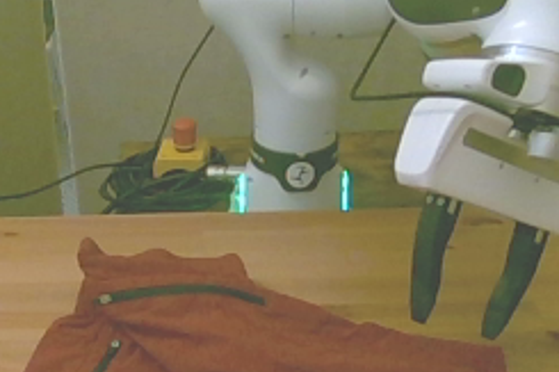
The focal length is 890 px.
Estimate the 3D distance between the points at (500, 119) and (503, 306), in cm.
16.4
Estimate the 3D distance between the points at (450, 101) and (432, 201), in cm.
7.9
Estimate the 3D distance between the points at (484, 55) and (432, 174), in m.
0.125
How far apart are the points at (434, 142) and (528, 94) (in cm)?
8.3
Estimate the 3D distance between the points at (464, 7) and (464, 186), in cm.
14.2
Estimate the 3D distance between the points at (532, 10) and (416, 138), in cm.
13.5
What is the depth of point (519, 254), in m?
0.746
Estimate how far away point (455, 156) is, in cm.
67.5
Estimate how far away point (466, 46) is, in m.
0.765
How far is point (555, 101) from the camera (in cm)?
67.8
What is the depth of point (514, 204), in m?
0.714
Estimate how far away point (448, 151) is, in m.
0.670
